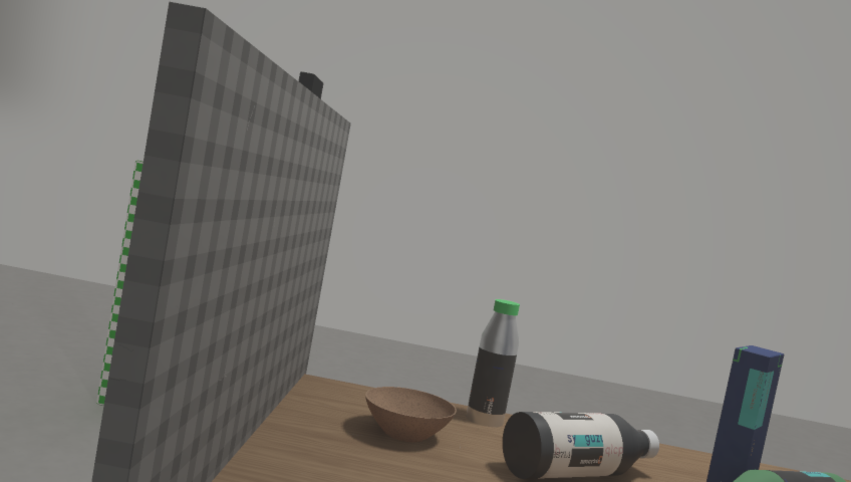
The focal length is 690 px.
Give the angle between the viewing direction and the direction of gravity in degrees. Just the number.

87

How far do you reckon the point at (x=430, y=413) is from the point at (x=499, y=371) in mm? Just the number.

101

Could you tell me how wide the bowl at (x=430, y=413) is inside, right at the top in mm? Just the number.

96

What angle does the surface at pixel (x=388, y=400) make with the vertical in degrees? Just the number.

34

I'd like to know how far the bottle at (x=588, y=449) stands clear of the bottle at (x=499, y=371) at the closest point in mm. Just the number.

97

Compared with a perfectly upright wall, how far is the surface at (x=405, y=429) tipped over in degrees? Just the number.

38

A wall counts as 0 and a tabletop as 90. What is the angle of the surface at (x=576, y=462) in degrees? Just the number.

10

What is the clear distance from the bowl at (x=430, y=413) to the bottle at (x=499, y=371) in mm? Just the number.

67

